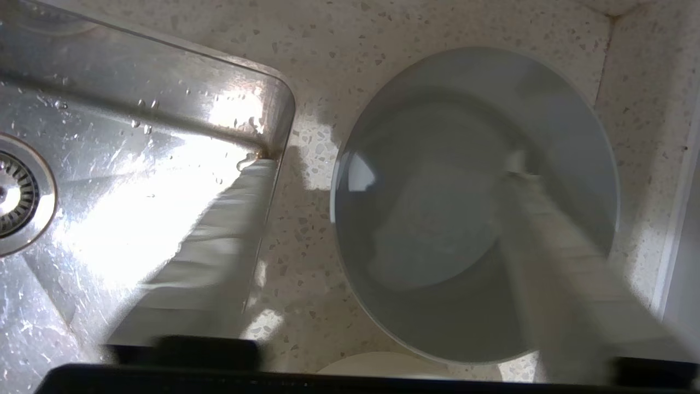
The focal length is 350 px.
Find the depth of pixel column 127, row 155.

roughly 0.348 metres

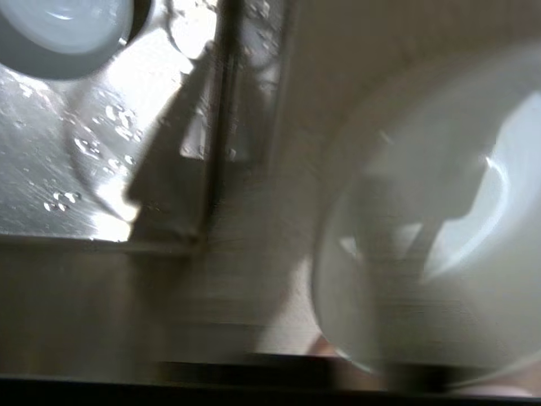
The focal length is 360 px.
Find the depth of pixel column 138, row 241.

roughly 0.366 metres

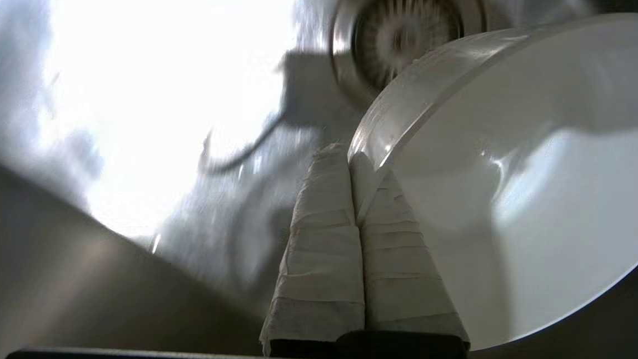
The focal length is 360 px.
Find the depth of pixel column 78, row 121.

roughly 0.293 metres

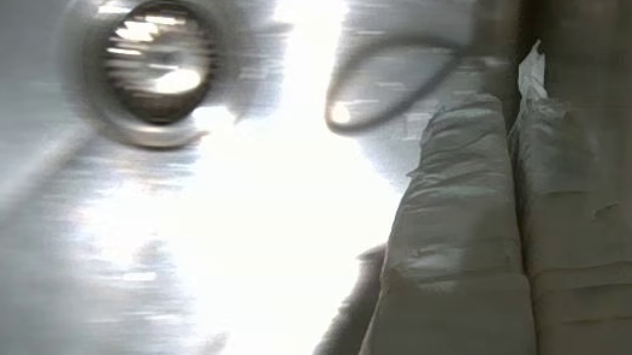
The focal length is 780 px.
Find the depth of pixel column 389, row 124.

roughly 0.517 metres

